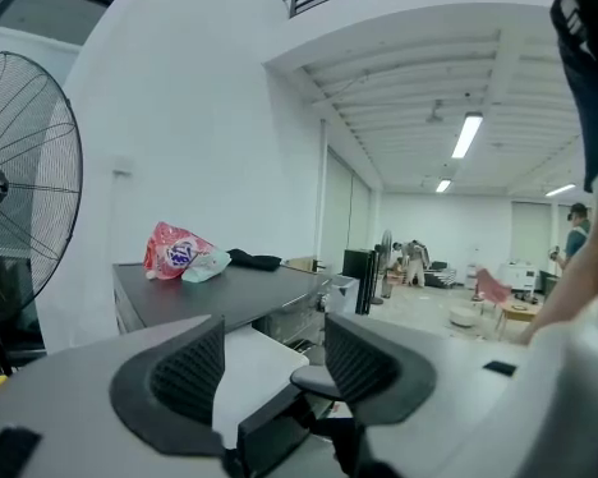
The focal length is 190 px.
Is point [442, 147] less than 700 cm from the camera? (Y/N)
Y.
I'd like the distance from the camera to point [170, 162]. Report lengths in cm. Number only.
82.1
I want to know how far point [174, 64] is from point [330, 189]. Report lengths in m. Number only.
2.495
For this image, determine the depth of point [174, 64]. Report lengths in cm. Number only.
68.2
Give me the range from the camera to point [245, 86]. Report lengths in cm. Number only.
113.9
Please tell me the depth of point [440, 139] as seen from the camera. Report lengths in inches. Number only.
100.1
